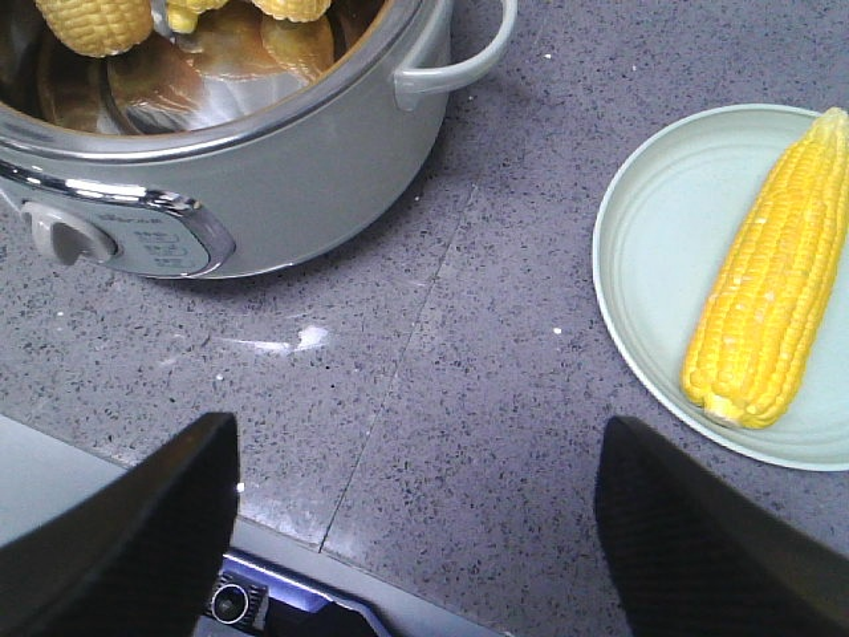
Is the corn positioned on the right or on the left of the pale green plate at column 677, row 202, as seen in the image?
Left.

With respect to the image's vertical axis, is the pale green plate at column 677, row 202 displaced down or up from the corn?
Down.

